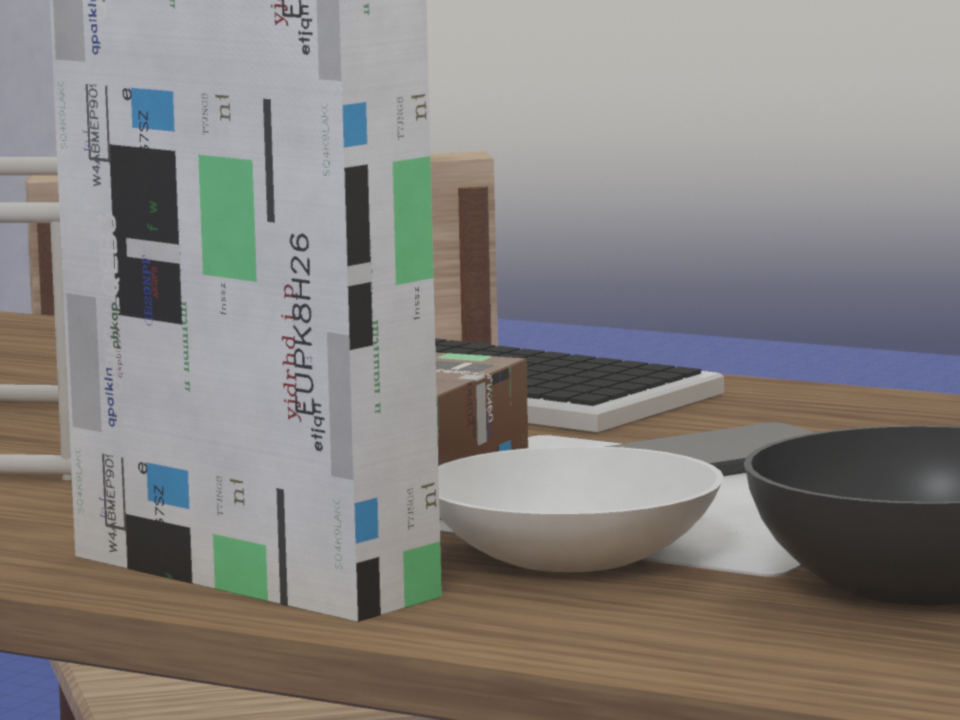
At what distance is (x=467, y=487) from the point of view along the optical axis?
1594 millimetres

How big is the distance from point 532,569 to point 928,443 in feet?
0.66

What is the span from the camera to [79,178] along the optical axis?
153.8 cm

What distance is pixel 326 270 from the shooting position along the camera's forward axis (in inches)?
56.43

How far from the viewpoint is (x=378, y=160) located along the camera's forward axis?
1431 mm

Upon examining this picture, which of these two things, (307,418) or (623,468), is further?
(623,468)

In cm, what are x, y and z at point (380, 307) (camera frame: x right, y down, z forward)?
(-4.4, -2.3, 144.2)

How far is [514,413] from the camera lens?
1.71 metres

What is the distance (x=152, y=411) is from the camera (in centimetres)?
152.8

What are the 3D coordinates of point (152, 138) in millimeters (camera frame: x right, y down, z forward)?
(-150, -101, 1498)

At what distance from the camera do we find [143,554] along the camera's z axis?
154.8 centimetres

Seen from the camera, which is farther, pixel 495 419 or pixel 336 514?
pixel 495 419

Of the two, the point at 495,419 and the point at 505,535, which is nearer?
the point at 505,535

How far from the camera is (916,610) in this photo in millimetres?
1454

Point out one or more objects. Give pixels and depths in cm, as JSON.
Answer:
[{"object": "bowl", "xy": [574, 491], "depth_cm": 161.3}]

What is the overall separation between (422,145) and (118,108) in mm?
155

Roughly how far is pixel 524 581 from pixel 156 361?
199mm

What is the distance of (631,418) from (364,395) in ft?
1.44
